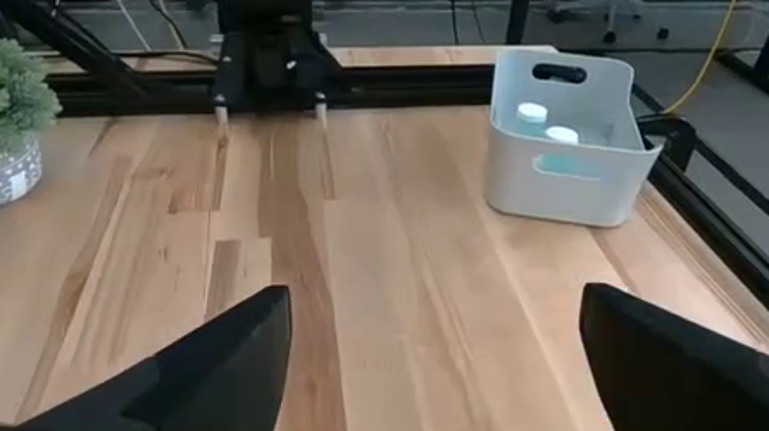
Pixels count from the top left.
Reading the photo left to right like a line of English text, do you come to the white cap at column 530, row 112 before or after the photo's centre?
after
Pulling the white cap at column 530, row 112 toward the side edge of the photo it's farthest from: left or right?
left
